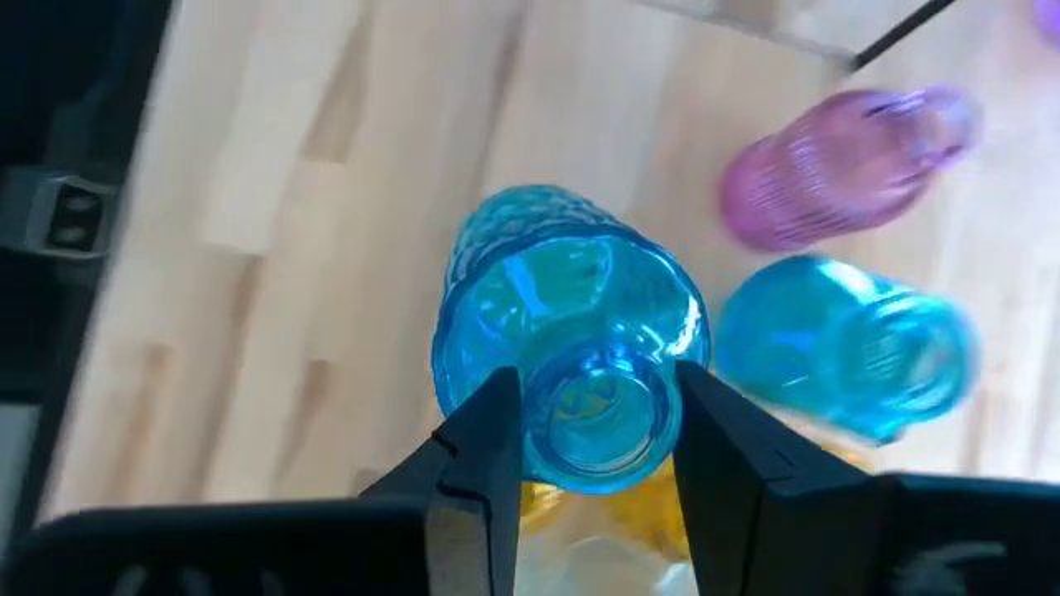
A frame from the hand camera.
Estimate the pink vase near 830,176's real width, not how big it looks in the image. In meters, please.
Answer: 0.057 m
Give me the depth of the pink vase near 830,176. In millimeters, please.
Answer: 229 mm
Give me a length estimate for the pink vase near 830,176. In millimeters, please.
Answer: 125 mm
